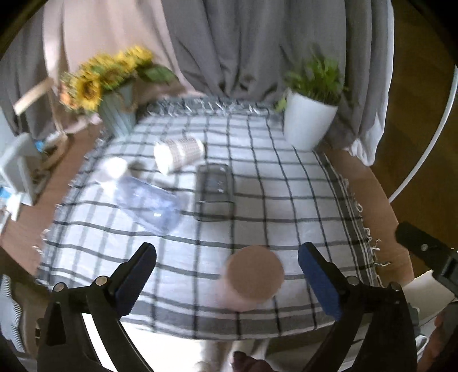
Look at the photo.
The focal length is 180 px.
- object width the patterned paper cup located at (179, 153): 2 in.
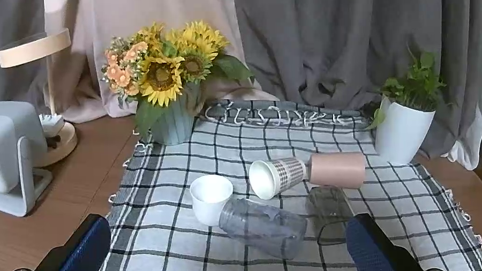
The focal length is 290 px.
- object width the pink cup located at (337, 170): 3 in.
